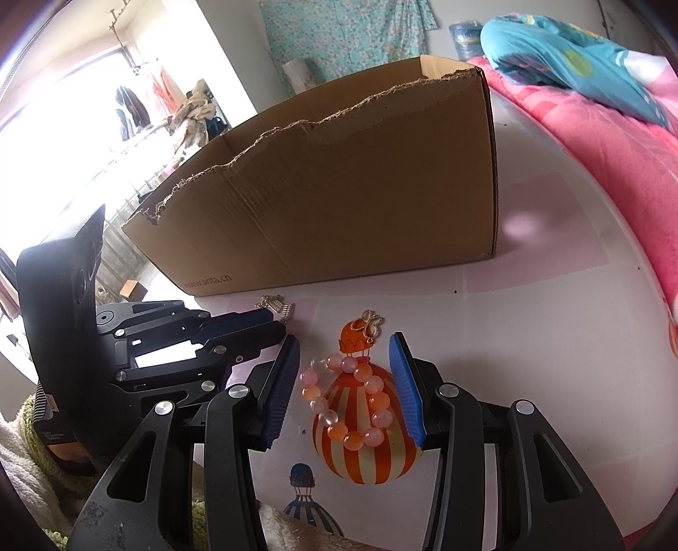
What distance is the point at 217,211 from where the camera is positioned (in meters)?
0.14

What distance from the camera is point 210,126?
5.367 feet

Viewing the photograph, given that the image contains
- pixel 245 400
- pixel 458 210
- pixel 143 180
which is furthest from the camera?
pixel 143 180

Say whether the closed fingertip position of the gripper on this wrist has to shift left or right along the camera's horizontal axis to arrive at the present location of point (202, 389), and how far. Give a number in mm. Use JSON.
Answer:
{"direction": "left", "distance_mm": 63}

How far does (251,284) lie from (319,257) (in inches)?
3.01

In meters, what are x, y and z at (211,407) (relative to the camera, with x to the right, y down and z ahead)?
(-0.042, 0.040, 0.065)

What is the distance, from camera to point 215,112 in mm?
1617

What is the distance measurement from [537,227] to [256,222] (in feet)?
0.60

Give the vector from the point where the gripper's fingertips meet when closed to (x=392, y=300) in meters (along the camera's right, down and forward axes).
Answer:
(0.027, -0.022, 0.028)

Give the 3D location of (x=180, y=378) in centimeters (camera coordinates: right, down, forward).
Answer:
(-8.2, 5.0, 10.1)

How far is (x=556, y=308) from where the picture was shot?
106mm

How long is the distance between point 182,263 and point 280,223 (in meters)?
0.12

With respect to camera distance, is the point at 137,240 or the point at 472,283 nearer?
the point at 472,283

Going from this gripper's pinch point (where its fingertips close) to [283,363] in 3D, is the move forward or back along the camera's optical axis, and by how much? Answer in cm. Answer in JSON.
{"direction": "back", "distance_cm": 3.4}

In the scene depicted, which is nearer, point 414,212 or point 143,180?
point 414,212

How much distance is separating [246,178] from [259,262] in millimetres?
73

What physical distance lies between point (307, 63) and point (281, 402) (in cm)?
232.2

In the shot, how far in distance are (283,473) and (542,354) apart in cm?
14.7

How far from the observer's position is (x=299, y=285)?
0.20 metres

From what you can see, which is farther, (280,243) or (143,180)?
(143,180)

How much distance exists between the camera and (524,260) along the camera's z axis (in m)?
0.13

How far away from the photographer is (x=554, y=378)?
87 millimetres

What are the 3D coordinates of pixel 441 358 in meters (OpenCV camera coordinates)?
(0.048, 0.042, 0.122)

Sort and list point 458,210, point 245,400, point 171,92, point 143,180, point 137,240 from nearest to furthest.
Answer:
point 245,400 < point 458,210 < point 137,240 < point 171,92 < point 143,180

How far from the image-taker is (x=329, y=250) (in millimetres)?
161

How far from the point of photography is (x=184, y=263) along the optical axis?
0.654 ft

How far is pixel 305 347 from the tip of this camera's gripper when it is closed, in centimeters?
4.1
